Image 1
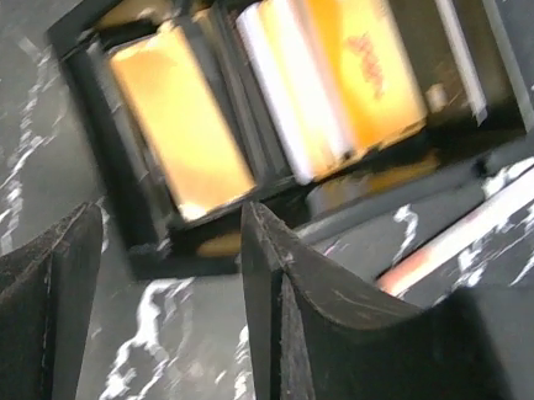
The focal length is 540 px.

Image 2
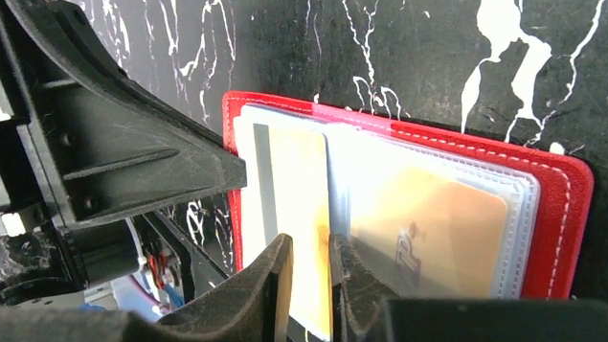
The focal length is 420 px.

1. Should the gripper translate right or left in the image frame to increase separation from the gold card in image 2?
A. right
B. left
B. left
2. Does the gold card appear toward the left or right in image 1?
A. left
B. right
A. left
